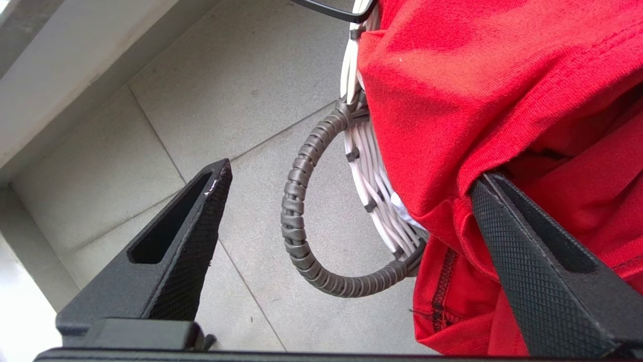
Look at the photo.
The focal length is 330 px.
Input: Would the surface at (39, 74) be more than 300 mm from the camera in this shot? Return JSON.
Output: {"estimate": true}
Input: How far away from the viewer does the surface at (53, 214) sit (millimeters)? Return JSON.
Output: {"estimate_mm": 922}
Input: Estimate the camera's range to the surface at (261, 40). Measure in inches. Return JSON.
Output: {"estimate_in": 22}
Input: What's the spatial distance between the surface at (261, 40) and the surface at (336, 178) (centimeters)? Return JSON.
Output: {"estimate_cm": 28}
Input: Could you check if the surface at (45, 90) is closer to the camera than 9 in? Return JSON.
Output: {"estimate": false}
